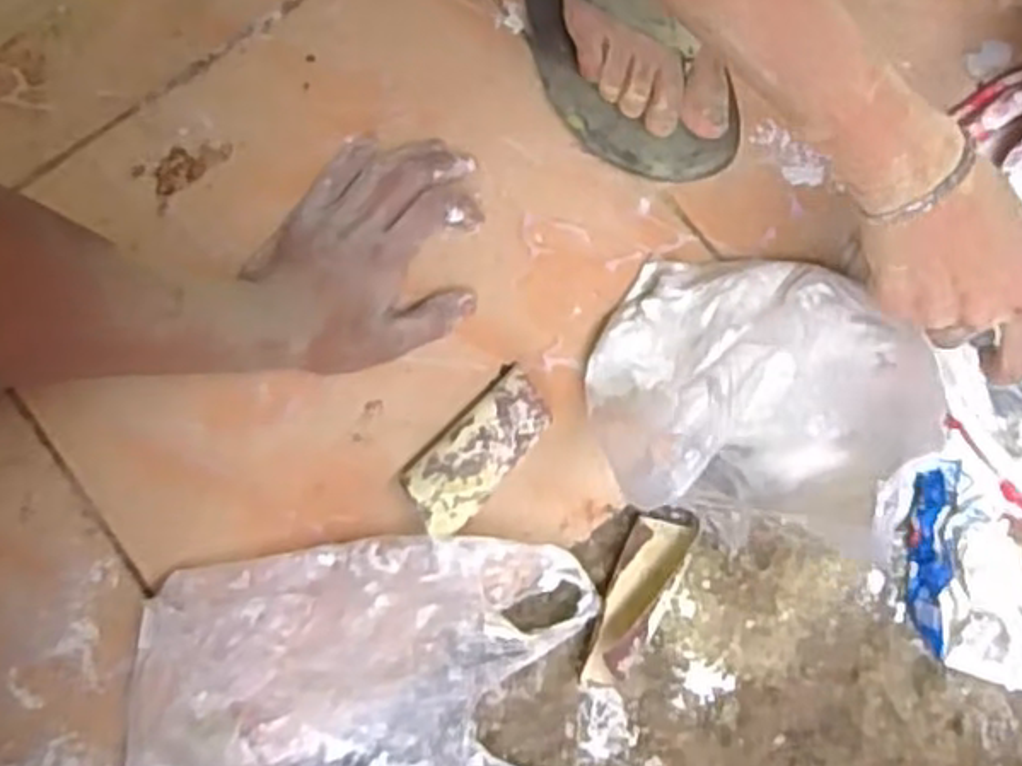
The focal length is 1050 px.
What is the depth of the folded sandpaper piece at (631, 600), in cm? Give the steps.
Edges: (671, 514), (598, 687)
Actual span ≈ 10.7 cm
Apparent span = √((671 - 598)² + (687 - 514)²) = 188 px
Distance = focal length · actual span / apparent span = 1050 · 10.7 / 188 = 59.8 cm
